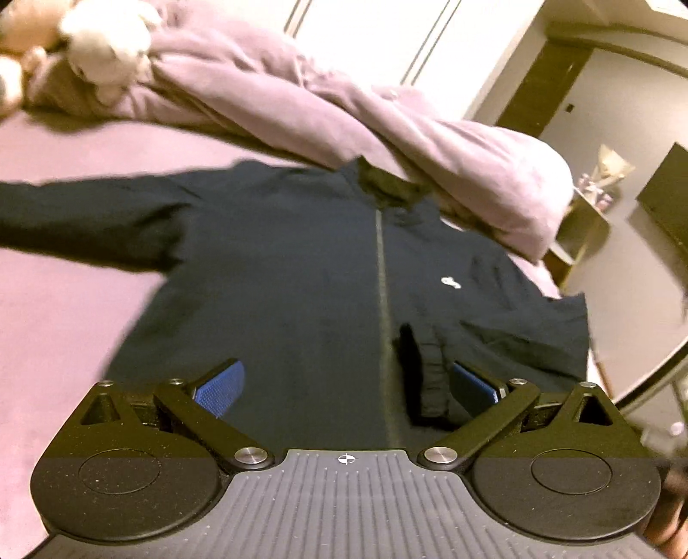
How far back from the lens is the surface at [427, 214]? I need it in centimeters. Roughly 52.9 centimeters.
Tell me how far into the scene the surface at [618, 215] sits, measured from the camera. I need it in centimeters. Close to 154.9 centimeters.
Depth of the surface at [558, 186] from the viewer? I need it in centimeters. Looks like 59.6 centimeters.
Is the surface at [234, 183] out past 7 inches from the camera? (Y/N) Y.
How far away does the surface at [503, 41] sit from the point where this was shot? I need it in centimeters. 141.6 centimeters from the camera.
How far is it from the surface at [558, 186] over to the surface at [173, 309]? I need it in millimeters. Close to 765 millimeters.
